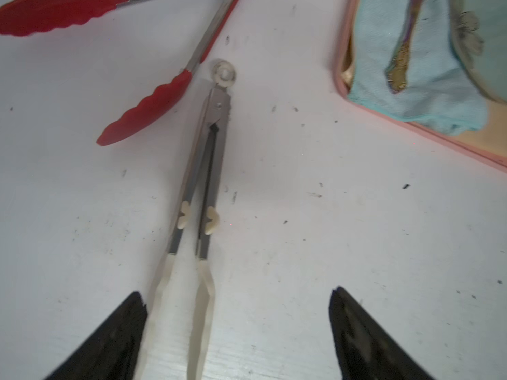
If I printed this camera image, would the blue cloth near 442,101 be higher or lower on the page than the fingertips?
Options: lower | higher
higher
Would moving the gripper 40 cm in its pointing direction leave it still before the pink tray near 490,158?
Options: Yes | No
No
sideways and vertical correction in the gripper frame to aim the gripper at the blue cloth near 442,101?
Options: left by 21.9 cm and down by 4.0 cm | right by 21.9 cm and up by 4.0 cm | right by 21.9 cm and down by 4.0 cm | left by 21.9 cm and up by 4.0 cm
right by 21.9 cm and up by 4.0 cm
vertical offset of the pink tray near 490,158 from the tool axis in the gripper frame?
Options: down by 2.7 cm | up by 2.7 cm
down by 2.7 cm
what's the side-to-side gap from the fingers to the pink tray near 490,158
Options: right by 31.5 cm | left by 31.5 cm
right by 31.5 cm
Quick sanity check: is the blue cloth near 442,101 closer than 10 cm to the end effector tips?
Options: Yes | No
No
